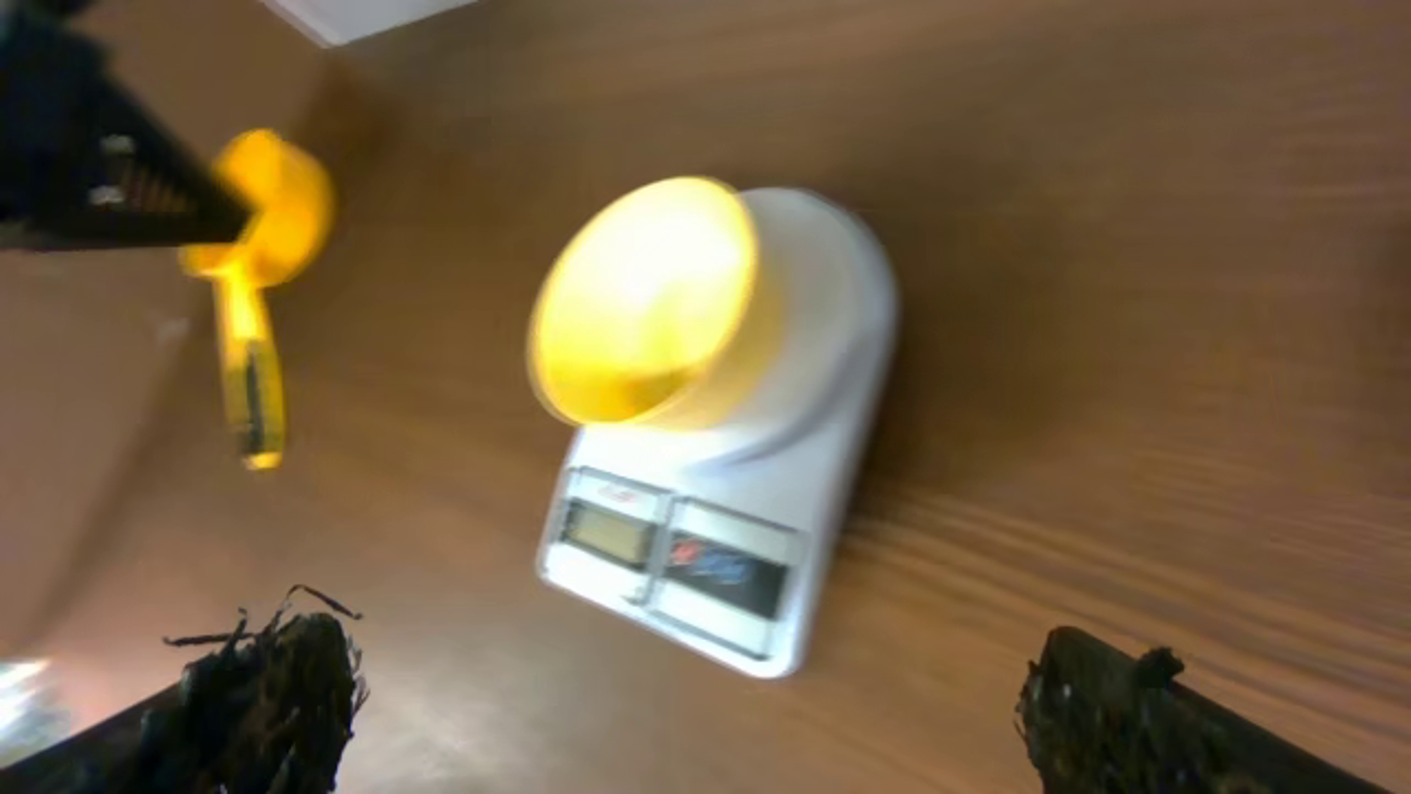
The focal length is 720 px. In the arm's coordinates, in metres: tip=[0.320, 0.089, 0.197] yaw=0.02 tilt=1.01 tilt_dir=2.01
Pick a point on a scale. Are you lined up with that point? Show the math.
Scale: pixel (697, 514)
Spot straight below the gripper: (1024, 714)
Offset right in the picture ≈ -0.122 m
Offset up in the picture ≈ 0.086 m
Picture right, in the arm's axes = (cos(yaw), sin(yaw)) = (cos(0.02), sin(0.02)) = (1.000, 0.020)
Picture up, in the arm's axes = (-sin(yaw), cos(yaw)) = (-0.020, 1.000)
Move = offset right × picture right + offset up × picture up = -0.122 × (1.000, 0.020) + 0.086 × (-0.020, 1.000) = (-0.124, 0.084) m
New position = tip + move = (0.320, 0.089) + (-0.124, 0.084) = (0.196, 0.173) m
Length of the move = √((-0.124)² + 0.084²) = 0.150 m
Lined up (within 0.02 m)? 0.150 ≥ 0.02, so no
